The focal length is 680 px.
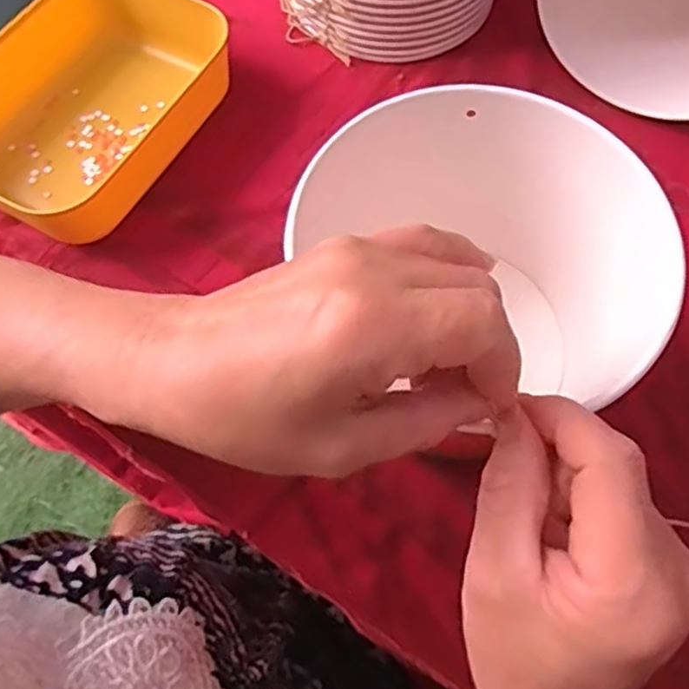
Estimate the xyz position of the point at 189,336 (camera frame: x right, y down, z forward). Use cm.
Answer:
(-5.0, -0.4, 22.0)

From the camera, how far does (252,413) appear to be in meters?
0.205

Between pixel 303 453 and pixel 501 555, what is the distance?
7.5cm

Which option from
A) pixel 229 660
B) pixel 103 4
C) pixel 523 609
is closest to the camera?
pixel 523 609

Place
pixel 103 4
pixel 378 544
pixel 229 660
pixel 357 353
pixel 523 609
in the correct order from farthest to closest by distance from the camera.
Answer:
pixel 103 4 > pixel 378 544 > pixel 229 660 > pixel 523 609 > pixel 357 353

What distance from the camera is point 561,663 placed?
219mm

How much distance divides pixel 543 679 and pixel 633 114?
15.30 inches

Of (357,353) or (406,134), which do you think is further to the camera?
(406,134)

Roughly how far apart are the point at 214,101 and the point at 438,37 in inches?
6.95

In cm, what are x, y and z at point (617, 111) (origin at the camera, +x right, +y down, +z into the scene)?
(19.7, -17.0, 46.9)

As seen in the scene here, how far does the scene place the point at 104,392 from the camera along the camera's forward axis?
228 mm

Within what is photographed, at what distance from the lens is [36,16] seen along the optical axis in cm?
44.7

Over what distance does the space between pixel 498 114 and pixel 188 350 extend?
0.667 feet

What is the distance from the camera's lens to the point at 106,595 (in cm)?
28.3

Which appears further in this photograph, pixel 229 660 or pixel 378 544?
pixel 378 544

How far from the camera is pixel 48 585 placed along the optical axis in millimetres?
273

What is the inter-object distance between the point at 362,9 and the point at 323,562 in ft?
1.175

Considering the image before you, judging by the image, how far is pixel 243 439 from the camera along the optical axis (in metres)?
0.213

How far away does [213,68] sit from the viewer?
431 millimetres

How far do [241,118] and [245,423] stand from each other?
0.338 m

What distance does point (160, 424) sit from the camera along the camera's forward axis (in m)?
0.221

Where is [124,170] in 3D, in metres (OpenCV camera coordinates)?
(-0.134, -0.107, 0.403)

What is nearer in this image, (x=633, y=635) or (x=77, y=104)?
(x=633, y=635)
